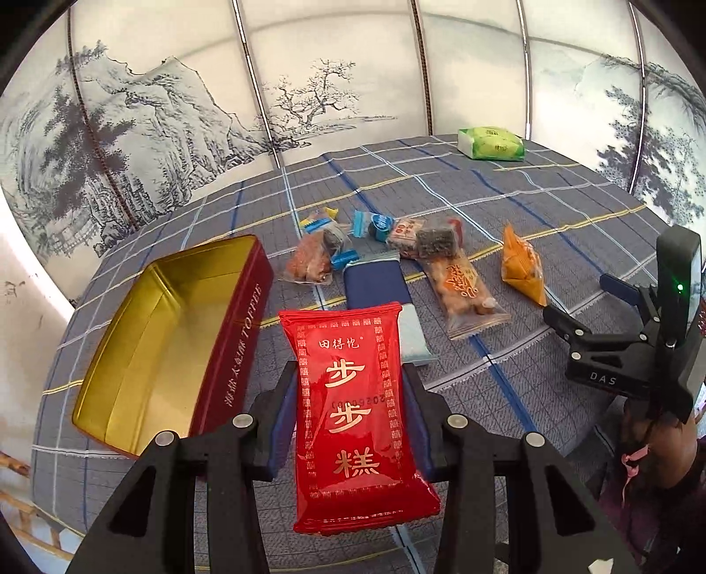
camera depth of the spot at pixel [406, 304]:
21 cm.
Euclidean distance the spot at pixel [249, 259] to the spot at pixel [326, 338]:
16 cm.
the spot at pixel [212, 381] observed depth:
16 cm.
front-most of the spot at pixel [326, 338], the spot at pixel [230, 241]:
The spot at pixel [326, 338].
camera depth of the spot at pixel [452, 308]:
20 cm.
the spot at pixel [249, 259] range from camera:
24 cm.
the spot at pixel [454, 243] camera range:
23 cm.
